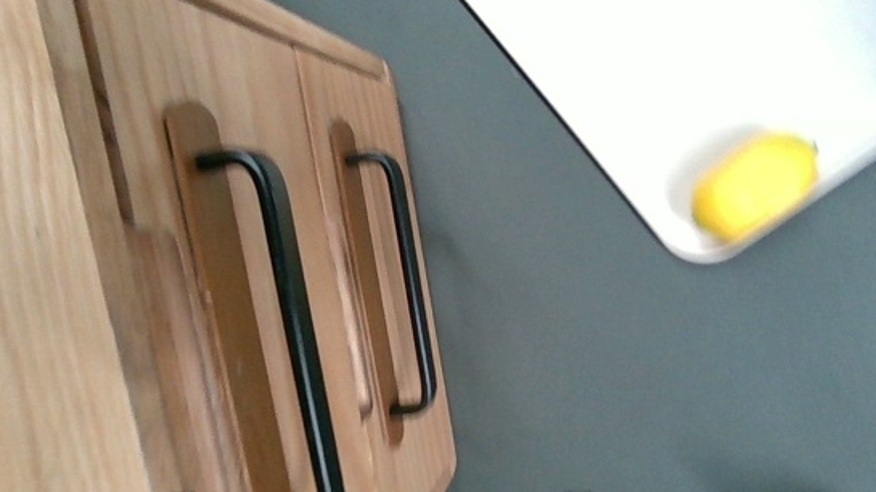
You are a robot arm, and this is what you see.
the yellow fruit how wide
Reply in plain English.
The yellow fruit measures 5.2 centimetres across.
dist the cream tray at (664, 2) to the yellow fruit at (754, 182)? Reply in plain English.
Measured point to point, the cream tray and the yellow fruit are 14.1 centimetres apart.
